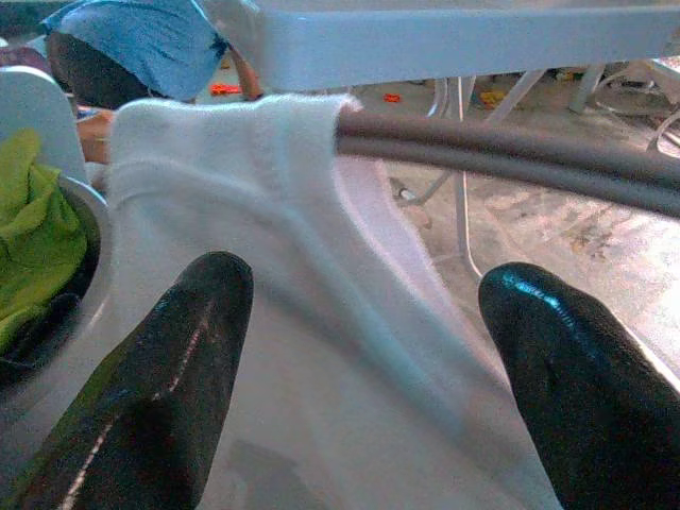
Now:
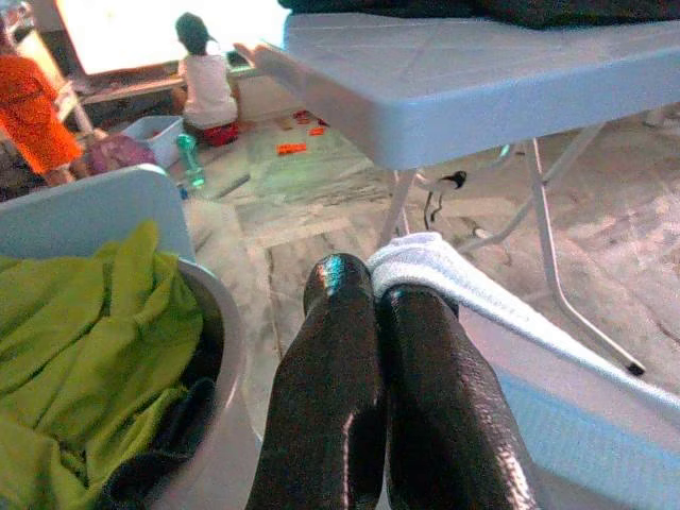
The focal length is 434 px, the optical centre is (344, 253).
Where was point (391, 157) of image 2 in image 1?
[281, 76]
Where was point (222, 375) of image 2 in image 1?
[89, 294]
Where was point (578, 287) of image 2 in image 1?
[487, 253]
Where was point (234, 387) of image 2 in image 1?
[103, 304]
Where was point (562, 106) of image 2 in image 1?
[460, 50]
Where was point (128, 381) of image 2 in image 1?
out of view
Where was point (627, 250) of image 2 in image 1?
[535, 223]
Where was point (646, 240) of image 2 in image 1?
[552, 216]
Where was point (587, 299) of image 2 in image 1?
[493, 264]
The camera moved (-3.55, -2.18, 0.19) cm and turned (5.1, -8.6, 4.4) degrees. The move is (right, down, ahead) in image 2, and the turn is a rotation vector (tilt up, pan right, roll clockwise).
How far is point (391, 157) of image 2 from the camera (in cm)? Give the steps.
In image 1: (281, 76)
Lens distortion: small
With the camera's turn undone = (281, 76) rotated by (-5.1, 8.6, -4.4) degrees = (336, 124)
Shift in x = 336 - 391 = -55 px
Pixels from centre = 336 - 344 = -8 px
Depth = (focal length * move right - pixels from centre * move ahead) / shift = (434 * (-3.55) - (-8) * 0.19) / (-55) = (-1540.7 - (-1.52)) / (-55) = -1539.18 / (-55) = 28.0 cm
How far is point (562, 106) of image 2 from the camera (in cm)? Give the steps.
In image 1: (460, 50)
Lens distortion: small
With the camera's turn undone = (460, 50) rotated by (-5.1, 8.6, -4.4) degrees = (512, 76)
Shift in x = 512 - 562 = -50 px
Pixels from centre = 512 - 344 = 168 px
Depth = (focal length * move right - pixels from centre * move ahead) / shift = (434 * (-3.55) - 168 * 0.19) / (-50) = (-1540.7 - 31.92) / (-50) = -1572.62 / (-50) = 31.5 cm
